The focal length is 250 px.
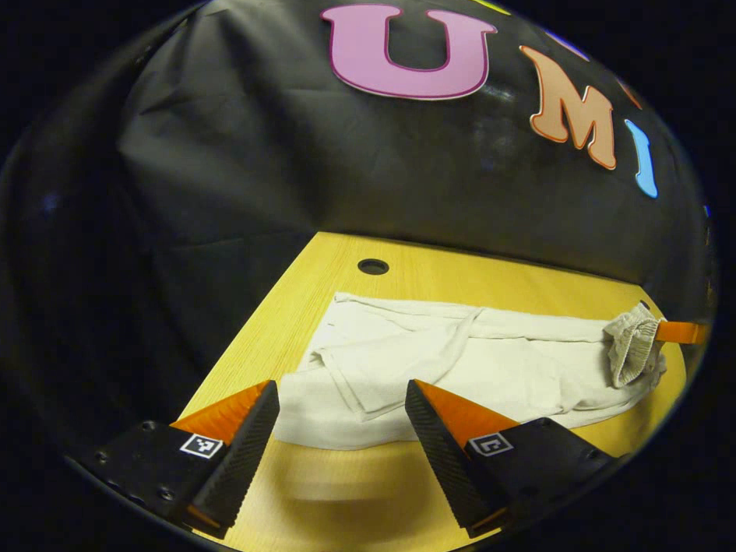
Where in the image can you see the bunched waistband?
(632, 350)

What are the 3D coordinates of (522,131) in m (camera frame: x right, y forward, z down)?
(0.193, 0.209, -0.196)

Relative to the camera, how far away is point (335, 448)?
0.141 meters

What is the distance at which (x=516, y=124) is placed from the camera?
0.206 metres

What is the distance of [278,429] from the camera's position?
0.146 metres

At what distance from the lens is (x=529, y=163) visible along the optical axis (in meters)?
0.231

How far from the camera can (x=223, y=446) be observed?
0.185 feet

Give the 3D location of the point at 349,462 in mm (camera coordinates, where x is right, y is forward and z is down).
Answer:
(-9, 135, 156)

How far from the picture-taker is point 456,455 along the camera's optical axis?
63 millimetres

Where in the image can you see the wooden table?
(343, 502)

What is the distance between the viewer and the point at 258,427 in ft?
0.286

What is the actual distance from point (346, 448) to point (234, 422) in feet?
0.351

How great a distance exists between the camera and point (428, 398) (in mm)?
111
